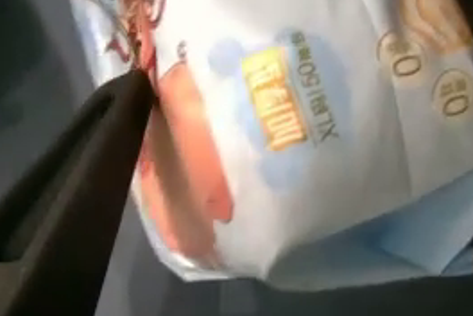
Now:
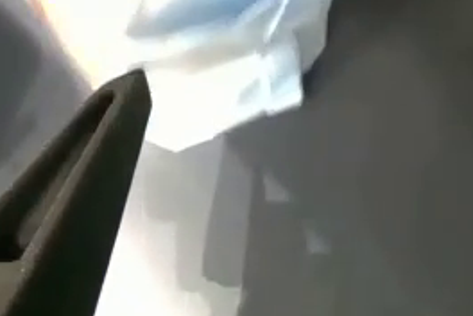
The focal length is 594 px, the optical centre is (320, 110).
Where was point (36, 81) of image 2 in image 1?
[33, 71]
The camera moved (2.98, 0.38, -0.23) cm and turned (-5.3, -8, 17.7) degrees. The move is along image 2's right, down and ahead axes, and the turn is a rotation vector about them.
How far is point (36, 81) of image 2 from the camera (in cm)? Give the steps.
Same point in image 1: (33, 71)
Lens distortion: small
Corrected for the turn = (33, 71) rotated by (5.3, 8, -17.7) degrees = (121, 92)
Parallax in x = 121 - 36 = 85 px
Pixels from centre = 121 - 320 = -199 px
Depth = (focal length · move right - pixels from centre · move ahead) / parallax = (594 · 2.98 - (-199) · (-0.23)) / 85 = (1770.12 - 45.77) / 85 = 1724.35 / 85 = 20.3 cm
